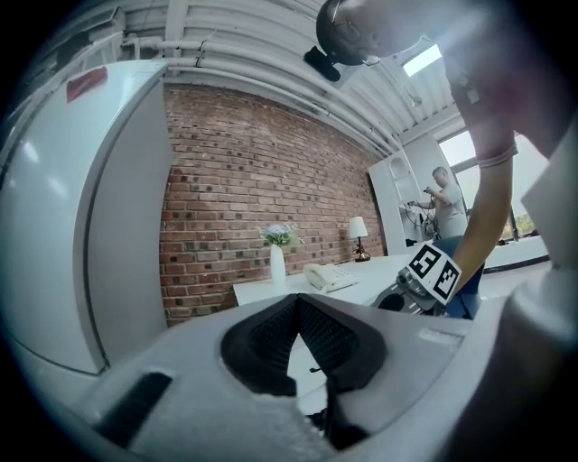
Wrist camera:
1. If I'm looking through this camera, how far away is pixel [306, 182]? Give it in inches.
roughly 44.6 inches
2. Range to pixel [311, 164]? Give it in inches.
roughly 47.6 inches
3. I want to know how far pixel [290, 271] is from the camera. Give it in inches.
roughly 35.5 inches
